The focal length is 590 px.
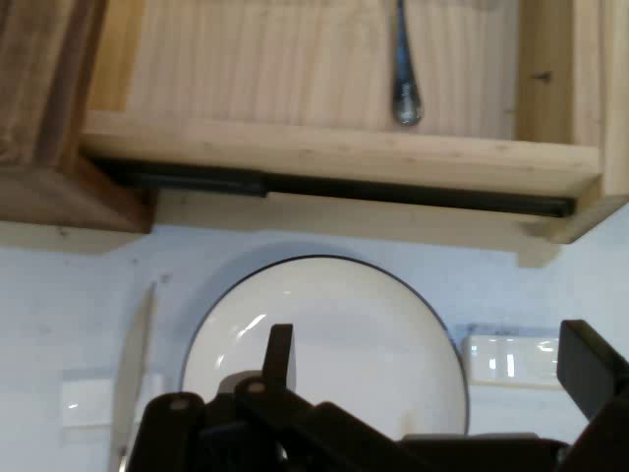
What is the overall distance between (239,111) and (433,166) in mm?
174

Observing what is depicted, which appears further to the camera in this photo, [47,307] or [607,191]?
[47,307]

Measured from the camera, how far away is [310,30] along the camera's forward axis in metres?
0.453

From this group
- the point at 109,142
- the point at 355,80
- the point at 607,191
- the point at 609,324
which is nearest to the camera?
the point at 607,191

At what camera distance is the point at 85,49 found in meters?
0.332

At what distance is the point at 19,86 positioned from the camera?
1.080 ft

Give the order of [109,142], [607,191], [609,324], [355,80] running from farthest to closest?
[355,80] → [609,324] → [109,142] → [607,191]

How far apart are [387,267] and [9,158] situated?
0.245 m

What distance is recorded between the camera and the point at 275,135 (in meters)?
0.326

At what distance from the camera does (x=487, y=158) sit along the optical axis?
1.039 ft

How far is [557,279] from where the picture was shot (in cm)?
40.6

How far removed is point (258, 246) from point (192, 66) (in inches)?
5.80

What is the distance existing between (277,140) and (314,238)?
0.120 metres

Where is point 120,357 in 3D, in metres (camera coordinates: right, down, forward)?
(-0.138, 0.086, 0.423)

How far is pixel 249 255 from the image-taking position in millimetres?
434

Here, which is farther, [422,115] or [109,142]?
[422,115]

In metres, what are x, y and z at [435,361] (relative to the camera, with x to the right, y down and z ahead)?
(0.079, 0.082, 0.388)

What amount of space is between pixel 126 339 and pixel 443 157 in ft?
0.845

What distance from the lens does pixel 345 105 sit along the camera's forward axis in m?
0.433

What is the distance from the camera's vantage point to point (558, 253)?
0.410 m

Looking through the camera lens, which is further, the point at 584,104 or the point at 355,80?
the point at 355,80

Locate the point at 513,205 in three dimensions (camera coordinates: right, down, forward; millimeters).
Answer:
(120, -18, 360)

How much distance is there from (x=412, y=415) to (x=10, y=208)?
0.308 metres
